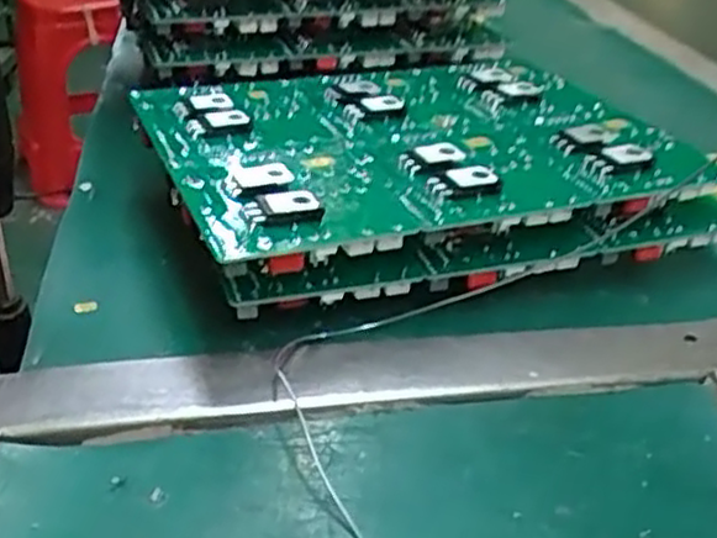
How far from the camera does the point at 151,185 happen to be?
42.9 cm

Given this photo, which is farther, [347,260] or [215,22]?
[215,22]

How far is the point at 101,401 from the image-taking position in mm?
283

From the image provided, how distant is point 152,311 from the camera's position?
33.5 centimetres

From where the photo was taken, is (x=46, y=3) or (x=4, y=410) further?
(x=46, y=3)

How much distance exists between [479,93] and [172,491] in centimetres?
25.6

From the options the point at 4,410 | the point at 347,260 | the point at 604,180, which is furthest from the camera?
the point at 604,180

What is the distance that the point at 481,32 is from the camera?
55.5cm

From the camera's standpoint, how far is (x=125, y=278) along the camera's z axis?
358 mm

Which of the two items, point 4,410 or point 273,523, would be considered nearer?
point 273,523

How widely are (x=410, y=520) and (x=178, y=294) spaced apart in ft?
0.473

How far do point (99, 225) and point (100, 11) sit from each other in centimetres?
182.8

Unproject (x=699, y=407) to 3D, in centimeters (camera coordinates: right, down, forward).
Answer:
(11.5, 4.7, 29.6)

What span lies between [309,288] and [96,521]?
0.110 metres

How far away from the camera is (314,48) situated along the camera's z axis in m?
0.500

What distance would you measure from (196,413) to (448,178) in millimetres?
131

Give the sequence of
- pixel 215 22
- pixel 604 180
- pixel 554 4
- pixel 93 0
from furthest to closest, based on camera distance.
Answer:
pixel 93 0 > pixel 554 4 > pixel 215 22 > pixel 604 180

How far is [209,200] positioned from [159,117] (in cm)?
8.0

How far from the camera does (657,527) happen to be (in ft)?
0.828

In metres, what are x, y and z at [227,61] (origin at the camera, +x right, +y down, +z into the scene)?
(-0.072, -0.115, 0.481)

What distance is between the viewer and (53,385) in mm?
290

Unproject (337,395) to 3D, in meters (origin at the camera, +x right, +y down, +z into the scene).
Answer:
(-0.007, 0.042, 0.290)

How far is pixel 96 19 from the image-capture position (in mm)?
2052
